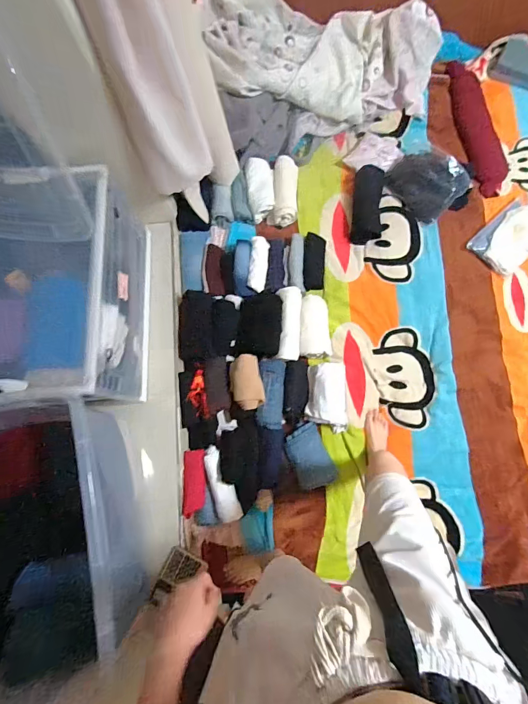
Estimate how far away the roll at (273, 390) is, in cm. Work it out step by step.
Edges: (272, 358), (270, 429)
True span ≈ 26.3 cm
Apparent span = √((272 − 270)² + (429 − 358)²) = 71 px
Focal length ≈ 350 px
Depth = focal length × true span / apparent span = 350 × 26.3 / 71 = 129.6 cm
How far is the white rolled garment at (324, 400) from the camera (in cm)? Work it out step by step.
Edges: (335, 361), (335, 431)
True span ≈ 25.7 cm
Apparent span = 431 − 361 = 70 px
Depth = focal length × true span / apparent span = 350 × 25.7 / 70 = 128.5 cm
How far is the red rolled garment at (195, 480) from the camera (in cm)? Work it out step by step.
Edges: (194, 450), (192, 517)
True span ≈ 24.1 cm
Apparent span = √((194 − 192)² + (517 − 450)²) = 67 px
Depth = focal length × true span / apparent span = 350 × 24.1 / 67 = 125.9 cm
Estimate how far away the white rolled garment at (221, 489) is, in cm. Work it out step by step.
Edges: (209, 447), (233, 522)
True span ≈ 28.3 cm
Apparent span = √((233 − 209)² + (522 − 447)²) = 79 px
Depth = focal length × true span / apparent span = 350 × 28.3 / 79 = 125.4 cm
